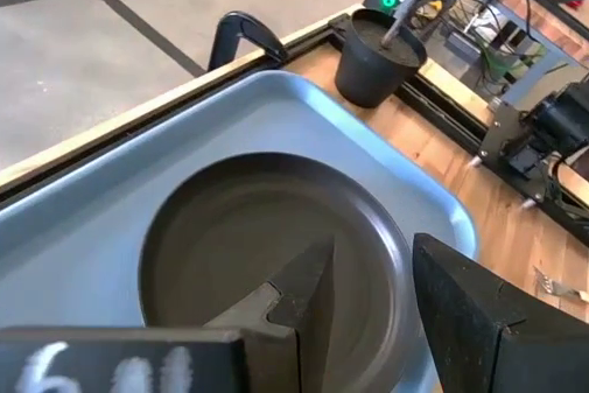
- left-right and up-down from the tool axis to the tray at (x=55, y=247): left 238mm; down 90mm
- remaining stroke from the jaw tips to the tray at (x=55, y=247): 162mm
